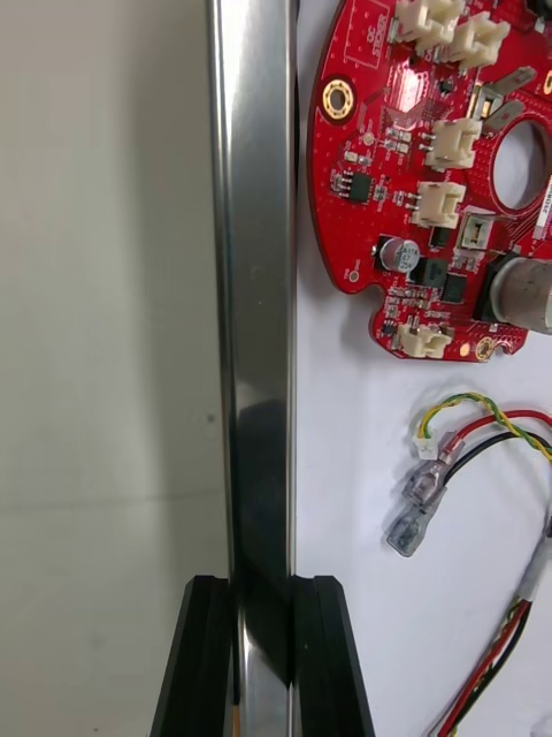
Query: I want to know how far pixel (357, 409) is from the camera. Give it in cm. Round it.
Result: 16cm
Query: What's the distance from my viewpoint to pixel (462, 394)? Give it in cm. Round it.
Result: 17cm
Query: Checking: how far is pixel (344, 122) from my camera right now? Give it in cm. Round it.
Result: 12cm
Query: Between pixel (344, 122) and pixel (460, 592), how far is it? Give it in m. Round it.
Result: 0.19m
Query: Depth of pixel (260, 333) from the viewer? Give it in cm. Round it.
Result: 8cm
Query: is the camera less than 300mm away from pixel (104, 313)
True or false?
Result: true
